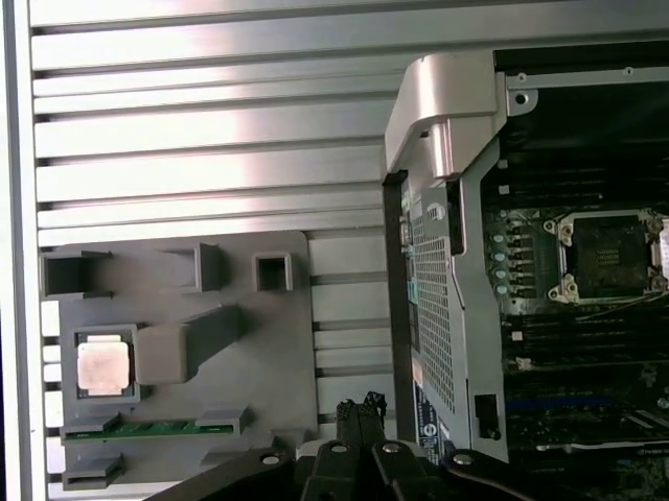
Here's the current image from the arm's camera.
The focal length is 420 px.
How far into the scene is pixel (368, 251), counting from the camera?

359 mm

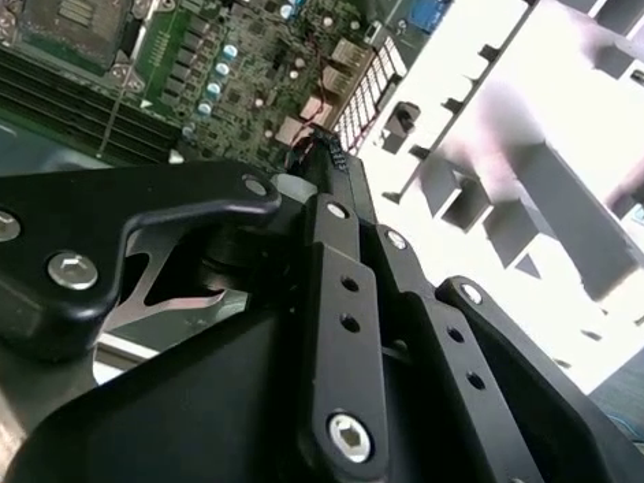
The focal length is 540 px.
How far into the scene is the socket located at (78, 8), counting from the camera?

302 mm

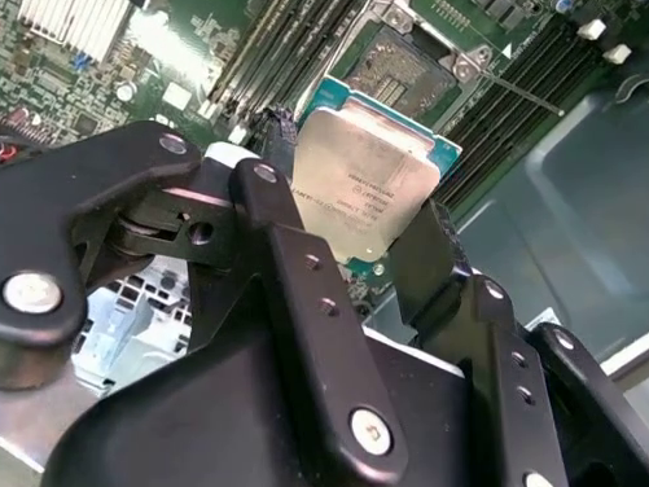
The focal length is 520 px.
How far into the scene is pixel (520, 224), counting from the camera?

284 mm

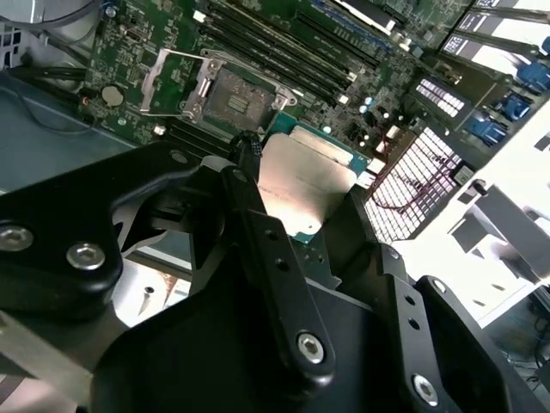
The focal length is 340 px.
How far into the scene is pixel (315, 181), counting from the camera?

152 mm

